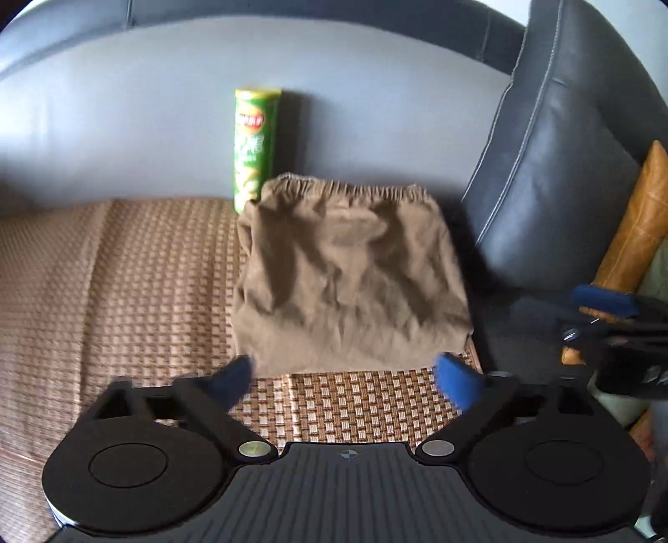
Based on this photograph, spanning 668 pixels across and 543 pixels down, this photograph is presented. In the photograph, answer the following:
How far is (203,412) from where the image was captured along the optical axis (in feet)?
0.240

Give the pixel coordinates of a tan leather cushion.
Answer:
(631, 234)

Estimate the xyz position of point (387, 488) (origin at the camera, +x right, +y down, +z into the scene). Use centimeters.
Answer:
(0.9, 3.8, 4.7)

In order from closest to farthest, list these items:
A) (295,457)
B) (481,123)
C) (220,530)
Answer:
(220,530) → (295,457) → (481,123)

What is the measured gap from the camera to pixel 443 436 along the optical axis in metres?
0.064

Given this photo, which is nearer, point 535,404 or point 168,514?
point 168,514

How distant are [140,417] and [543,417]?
103 millimetres

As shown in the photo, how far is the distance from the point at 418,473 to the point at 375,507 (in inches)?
0.49

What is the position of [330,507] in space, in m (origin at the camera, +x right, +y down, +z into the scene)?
(-0.001, 0.039, 0.043)

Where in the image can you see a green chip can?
[255,146]

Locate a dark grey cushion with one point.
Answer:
(555,176)

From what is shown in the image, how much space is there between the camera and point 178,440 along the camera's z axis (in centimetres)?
5.7

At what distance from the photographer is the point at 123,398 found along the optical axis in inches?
2.93

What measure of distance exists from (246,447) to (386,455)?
0.103 feet

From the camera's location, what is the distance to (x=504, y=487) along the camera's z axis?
1.67 inches

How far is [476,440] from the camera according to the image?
0.062m

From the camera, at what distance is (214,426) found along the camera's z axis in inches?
2.68

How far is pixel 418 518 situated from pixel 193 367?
1.211 ft

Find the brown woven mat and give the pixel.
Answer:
(125,284)

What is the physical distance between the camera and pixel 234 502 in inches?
1.67

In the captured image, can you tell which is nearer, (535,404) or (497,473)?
(497,473)
